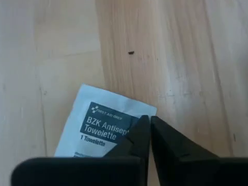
Camera distance of the towelette at (104,124)? A rough figure will do.
=> 4 in.
Please tell me the depth of point (241,25) as seen from the camera. A rough figure will do.
=> 4 in.
Quick one: depth of point (43,147)? A rough figure will do.
=> 4 in.
Calculate the distance from point (17,31) to the towelette at (104,124). A rough figure will do.
=> 3 in.
Need depth of point (17,31) from the camera. A rough figure will do.
=> 5 in.
Taking depth into account, what's the distance between point (147,78) and point (201,42)? A rough figure will do.
=> 2 in.
What's the distance from my viewpoint to point (61,144)? A rough figure will do.
=> 4 in.
